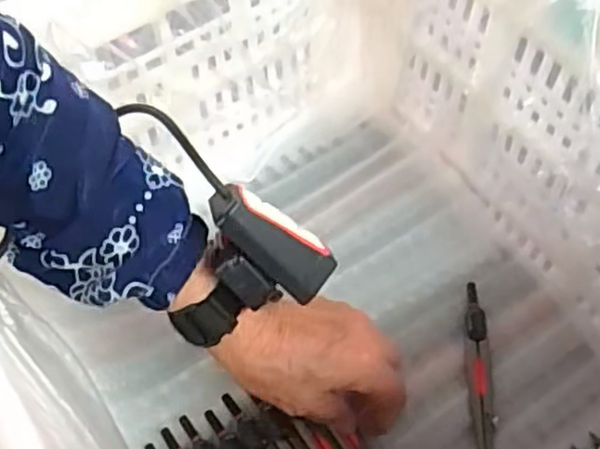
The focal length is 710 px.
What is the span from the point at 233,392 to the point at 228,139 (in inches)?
7.56

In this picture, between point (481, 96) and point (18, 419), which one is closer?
point (18, 419)

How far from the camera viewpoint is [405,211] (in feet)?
1.72

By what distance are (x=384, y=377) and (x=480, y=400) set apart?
94 millimetres

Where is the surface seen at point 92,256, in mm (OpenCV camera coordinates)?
(-102, 16, 348)

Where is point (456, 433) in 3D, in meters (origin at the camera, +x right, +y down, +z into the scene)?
(0.098, 0.132, 0.452)

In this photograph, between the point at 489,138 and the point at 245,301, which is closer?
the point at 245,301

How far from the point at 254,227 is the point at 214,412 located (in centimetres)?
16.3

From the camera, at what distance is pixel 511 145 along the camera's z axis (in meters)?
0.47

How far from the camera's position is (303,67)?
1.705 ft

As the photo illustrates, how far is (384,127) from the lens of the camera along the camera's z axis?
1.916ft

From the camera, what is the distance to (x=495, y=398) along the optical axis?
18.21 inches

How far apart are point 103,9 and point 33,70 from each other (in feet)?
0.31

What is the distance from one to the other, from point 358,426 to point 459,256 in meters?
0.15

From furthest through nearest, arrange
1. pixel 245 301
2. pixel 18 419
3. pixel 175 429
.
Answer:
pixel 175 429 → pixel 245 301 → pixel 18 419

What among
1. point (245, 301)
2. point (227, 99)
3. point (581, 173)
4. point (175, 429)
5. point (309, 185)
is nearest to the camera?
point (245, 301)

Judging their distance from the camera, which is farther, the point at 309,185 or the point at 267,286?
the point at 309,185

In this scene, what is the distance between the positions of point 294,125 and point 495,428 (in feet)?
0.88

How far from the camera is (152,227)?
0.34 metres

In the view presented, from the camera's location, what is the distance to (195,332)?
0.38 meters

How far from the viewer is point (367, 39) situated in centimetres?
53.7

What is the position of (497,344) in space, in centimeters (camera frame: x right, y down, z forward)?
(13.3, 8.1, 48.5)

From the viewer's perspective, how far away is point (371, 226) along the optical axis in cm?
52.3
